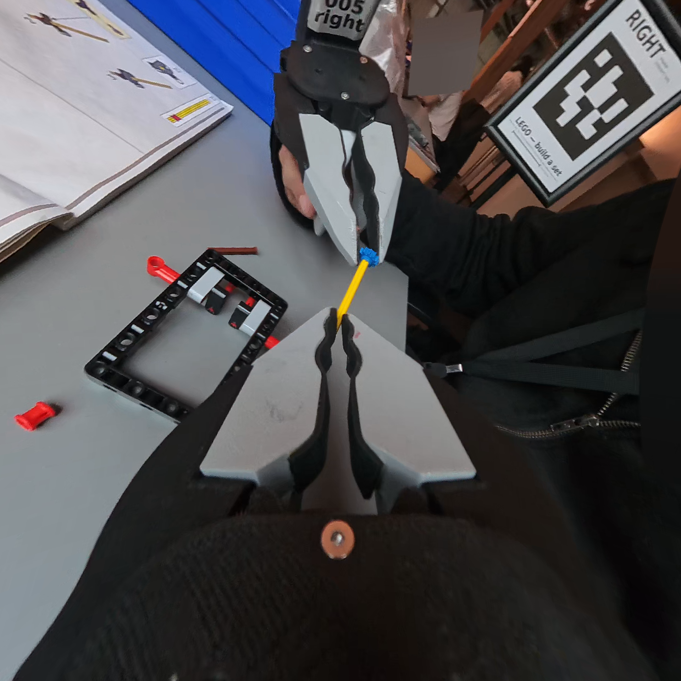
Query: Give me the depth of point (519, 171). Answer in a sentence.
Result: It's 67.0 cm away.
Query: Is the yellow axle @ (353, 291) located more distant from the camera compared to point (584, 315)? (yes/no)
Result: No
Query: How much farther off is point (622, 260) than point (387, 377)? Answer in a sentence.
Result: Depth difference is 17.5 cm.
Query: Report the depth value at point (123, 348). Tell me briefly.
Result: Roughly 12.7 cm.
